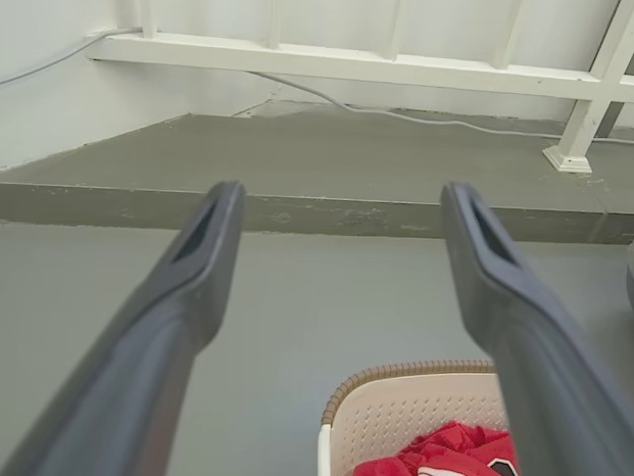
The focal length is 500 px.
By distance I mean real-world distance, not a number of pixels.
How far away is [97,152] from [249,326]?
38.9 cm

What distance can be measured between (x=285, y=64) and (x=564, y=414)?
2.464 feet

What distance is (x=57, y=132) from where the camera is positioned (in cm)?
75.8

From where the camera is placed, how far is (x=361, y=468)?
1.711ft

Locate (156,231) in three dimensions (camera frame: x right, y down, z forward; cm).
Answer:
(-25.0, -1.2, 78.4)

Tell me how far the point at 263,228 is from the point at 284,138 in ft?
0.648

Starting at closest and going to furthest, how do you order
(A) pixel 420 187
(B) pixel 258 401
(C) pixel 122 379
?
1. (C) pixel 122 379
2. (B) pixel 258 401
3. (A) pixel 420 187

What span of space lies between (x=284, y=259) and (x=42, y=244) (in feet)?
1.163

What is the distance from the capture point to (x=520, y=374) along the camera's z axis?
0.250ft

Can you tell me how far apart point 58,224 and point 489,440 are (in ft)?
2.164

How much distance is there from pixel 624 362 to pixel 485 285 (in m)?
0.730

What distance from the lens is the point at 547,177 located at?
89.6 centimetres

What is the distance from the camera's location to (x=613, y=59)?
31.03 inches

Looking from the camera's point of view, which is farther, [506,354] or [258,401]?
[258,401]

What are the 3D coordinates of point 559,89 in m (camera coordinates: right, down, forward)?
(0.414, -0.253, 0.814)

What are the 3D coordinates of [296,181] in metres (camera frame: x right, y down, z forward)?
(-0.034, -0.094, 0.807)

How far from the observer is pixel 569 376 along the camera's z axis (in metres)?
0.069

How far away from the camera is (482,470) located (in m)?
0.512

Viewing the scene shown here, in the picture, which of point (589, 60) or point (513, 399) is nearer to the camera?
point (513, 399)

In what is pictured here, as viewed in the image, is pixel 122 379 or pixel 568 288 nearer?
pixel 122 379

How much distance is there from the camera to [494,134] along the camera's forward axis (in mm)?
1007

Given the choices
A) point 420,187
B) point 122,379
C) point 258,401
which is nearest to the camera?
point 122,379

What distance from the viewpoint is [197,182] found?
2.526 ft
